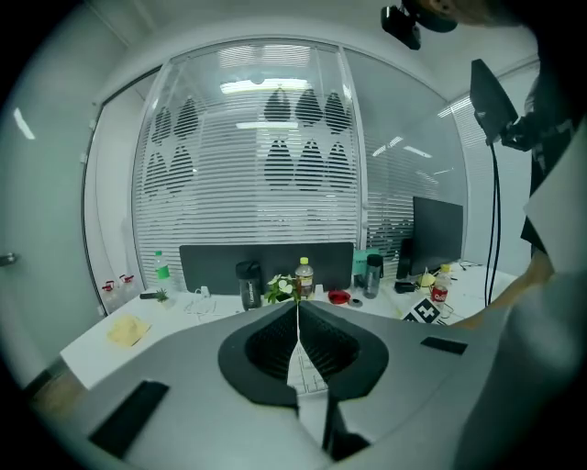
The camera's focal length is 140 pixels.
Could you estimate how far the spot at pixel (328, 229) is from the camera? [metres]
0.647 m
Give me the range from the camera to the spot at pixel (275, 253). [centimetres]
56.5 cm
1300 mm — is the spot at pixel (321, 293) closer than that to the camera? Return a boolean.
True
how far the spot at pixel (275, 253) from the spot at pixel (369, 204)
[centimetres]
52.6 cm
